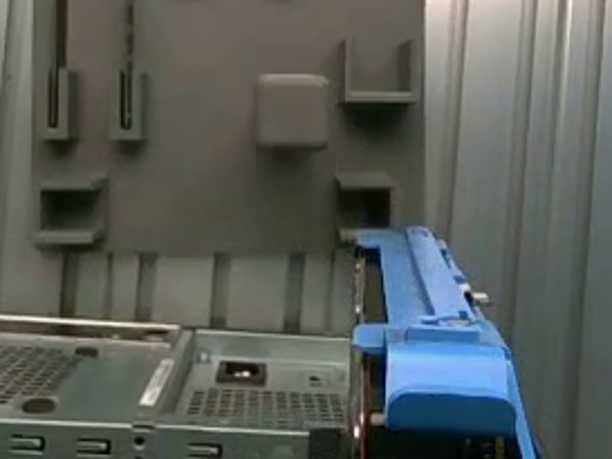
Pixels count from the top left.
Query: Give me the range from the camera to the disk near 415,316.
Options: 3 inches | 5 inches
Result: 5 inches
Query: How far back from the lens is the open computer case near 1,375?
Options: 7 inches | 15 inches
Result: 15 inches
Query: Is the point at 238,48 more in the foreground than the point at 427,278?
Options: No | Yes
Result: No
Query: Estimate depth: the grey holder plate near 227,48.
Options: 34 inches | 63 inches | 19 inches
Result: 19 inches
